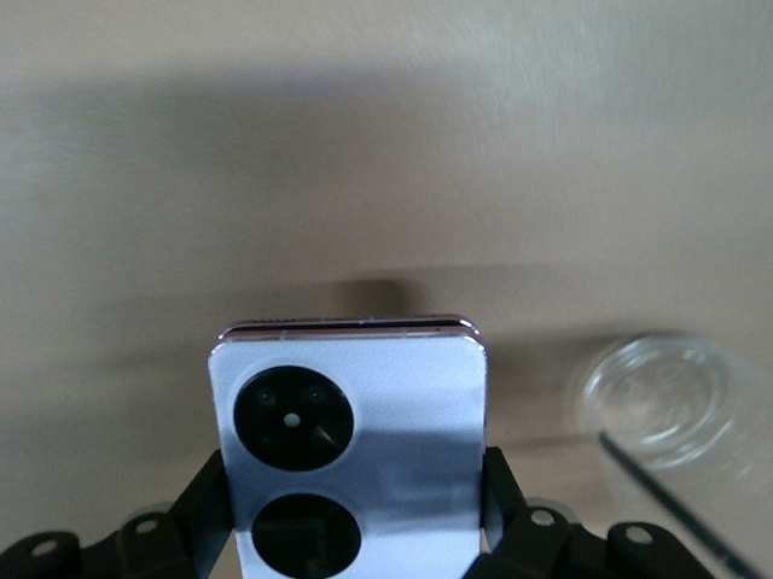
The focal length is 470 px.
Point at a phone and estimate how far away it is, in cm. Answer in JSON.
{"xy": [353, 419], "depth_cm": 13.1}
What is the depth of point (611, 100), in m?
0.148
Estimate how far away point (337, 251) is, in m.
0.166
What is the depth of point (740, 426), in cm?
19.4
